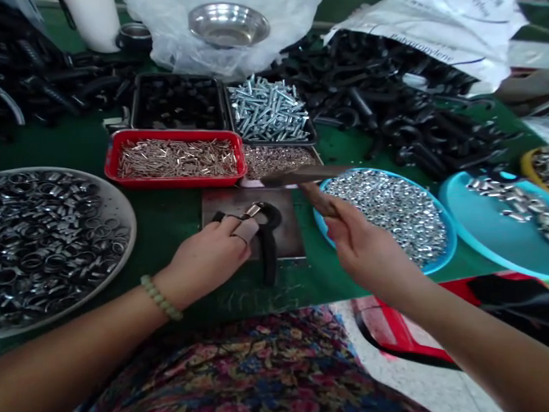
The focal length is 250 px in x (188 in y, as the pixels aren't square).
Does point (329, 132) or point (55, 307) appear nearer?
point (55, 307)

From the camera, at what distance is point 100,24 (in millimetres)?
430

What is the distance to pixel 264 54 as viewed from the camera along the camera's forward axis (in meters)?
0.527

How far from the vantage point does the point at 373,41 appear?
70.8 cm

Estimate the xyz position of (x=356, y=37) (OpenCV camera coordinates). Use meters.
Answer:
(0.230, -0.623, 0.678)

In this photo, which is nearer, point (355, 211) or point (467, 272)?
point (355, 211)

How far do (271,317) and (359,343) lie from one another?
1.021 metres

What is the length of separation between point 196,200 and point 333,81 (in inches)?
20.16

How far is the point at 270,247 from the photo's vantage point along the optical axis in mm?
373

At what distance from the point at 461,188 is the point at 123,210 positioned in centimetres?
65.3

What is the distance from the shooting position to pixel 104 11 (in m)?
0.414

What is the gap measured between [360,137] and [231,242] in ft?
1.521

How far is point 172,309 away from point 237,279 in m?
0.123

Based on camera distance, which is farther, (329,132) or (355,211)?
(329,132)

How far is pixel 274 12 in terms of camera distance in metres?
0.526

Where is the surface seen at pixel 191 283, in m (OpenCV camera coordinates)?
(-0.087, 0.108, 0.268)

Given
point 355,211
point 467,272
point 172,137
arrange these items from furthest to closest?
1. point 467,272
2. point 172,137
3. point 355,211

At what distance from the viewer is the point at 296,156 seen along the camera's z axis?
1.561ft

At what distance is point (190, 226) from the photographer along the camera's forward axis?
1.230 ft

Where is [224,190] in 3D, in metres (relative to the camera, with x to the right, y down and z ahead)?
(-0.083, -0.034, 0.411)

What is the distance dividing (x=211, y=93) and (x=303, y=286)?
48.7 cm

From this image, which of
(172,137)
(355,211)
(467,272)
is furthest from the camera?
(467,272)

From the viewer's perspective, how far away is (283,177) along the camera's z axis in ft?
0.848
